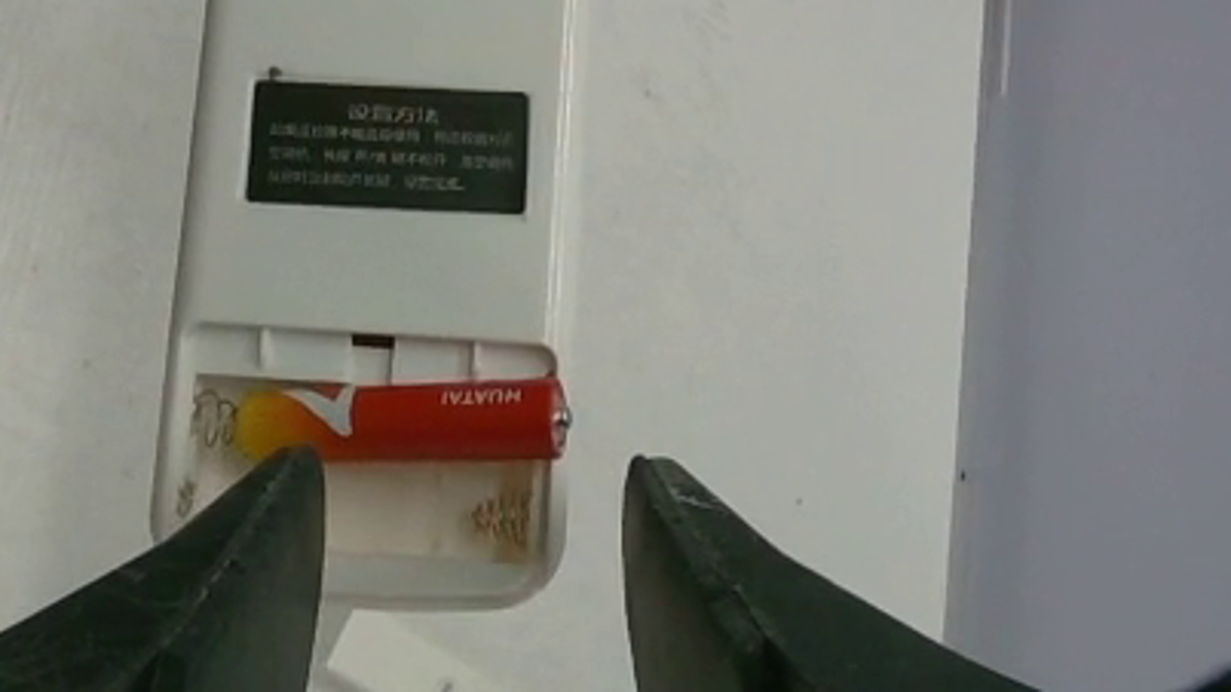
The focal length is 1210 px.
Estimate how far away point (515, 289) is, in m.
0.157
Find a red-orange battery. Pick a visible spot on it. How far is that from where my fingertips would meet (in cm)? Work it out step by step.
Where the fingertips would meet: pixel (469, 485), depth ~ 14.9 cm
Red-orange battery: pixel (399, 421), depth ~ 15.3 cm
Ahead = object depth - fingertip depth = 15.3 - 14.9 = 0.4 cm
Right of the fingertips ~ -0.9 cm
Down from the fingertips ~ -0.8 cm
Straight-line distance = sqrt(ahead**2 + right**2 + down**2) = sqrt(0.4**2 + (-0.9)**2 + (-0.8)**2) = 1.3 cm
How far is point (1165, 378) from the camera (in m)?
0.679
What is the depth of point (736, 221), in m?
0.623
